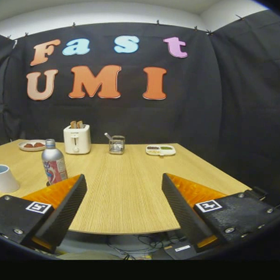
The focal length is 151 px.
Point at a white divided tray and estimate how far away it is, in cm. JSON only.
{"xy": [161, 149], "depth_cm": 81.0}
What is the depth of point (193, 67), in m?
0.894
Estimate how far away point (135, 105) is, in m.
0.966
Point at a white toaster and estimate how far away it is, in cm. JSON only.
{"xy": [77, 138], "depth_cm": 73.8}
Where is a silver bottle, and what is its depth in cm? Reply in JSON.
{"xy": [53, 163], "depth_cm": 34.5}
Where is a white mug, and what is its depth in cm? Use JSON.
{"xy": [1, 177], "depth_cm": 27.8}
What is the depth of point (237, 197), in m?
0.069
